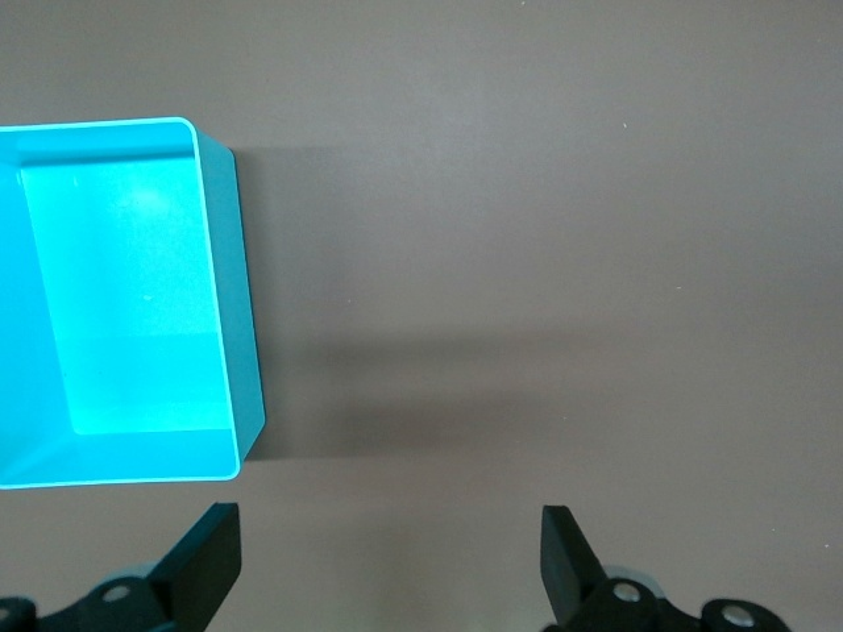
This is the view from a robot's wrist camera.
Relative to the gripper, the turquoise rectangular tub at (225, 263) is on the left.
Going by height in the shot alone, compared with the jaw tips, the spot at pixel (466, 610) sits lower.
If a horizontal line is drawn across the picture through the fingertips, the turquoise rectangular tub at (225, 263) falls above it.
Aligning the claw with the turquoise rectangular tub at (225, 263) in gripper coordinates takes 18 centimeters left and 9 centimeters up.
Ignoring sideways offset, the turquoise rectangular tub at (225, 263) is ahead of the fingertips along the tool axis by 32 centimeters.
